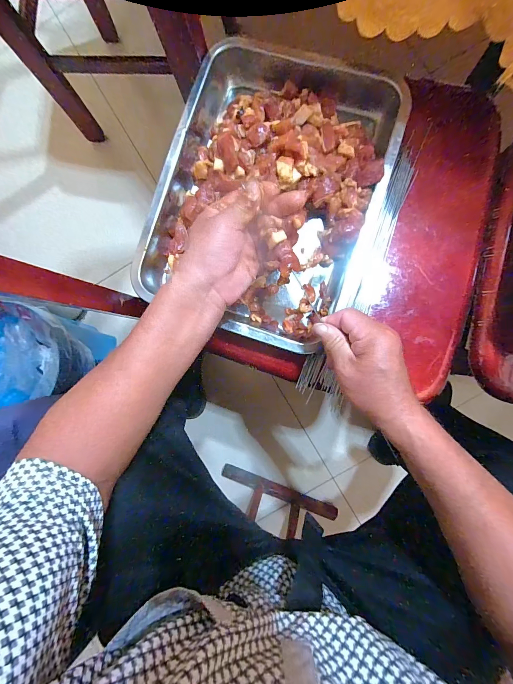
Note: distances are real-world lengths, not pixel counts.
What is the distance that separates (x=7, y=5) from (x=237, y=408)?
96.9cm

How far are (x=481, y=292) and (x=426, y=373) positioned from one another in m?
0.126

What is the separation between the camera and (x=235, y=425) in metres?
0.806

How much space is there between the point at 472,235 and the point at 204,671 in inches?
18.87

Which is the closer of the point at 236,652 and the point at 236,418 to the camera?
the point at 236,652

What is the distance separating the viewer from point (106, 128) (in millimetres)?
885

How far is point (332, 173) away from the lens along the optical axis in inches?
13.44

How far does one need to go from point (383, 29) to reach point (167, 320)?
40.0 centimetres

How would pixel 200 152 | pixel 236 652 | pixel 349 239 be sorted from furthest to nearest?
pixel 200 152, pixel 349 239, pixel 236 652

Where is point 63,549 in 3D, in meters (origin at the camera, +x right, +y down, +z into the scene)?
(-0.130, 0.140, 0.198)

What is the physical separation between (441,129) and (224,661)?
1.893 ft

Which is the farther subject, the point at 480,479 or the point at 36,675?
the point at 480,479

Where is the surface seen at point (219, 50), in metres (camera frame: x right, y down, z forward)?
(-0.046, -0.360, 0.362)

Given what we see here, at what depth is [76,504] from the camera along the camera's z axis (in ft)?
0.750

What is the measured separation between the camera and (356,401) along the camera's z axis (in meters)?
0.272

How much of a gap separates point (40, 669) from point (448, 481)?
0.988ft

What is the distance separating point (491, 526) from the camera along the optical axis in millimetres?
243

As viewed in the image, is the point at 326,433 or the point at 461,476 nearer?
the point at 461,476

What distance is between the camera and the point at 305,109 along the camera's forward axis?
1.169 ft

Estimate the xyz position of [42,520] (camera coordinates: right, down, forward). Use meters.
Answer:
(-0.150, 0.124, 0.205)

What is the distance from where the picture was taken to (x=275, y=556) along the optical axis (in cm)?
35.6

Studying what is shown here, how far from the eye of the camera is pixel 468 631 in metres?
0.318

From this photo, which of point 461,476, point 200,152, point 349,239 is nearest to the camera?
point 461,476
